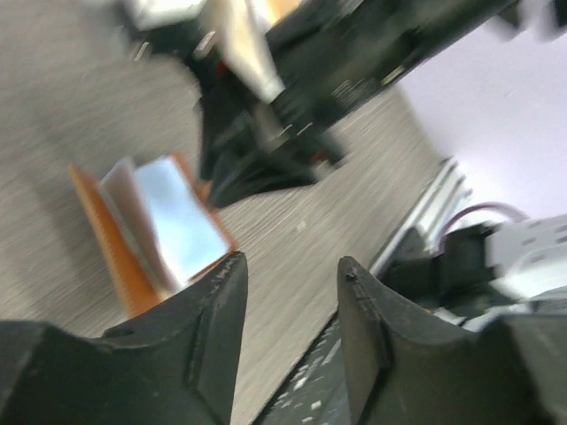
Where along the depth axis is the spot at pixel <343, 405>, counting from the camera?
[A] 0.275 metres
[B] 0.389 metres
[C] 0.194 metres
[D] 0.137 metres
B

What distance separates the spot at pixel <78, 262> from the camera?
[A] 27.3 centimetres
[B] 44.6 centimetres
A

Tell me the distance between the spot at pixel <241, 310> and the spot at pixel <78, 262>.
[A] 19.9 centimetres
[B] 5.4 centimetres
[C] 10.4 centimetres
A

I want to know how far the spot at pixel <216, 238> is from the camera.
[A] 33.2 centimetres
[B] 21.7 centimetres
A

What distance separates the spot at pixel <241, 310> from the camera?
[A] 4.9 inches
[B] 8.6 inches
A

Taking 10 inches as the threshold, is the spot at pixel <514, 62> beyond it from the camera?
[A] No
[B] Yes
B

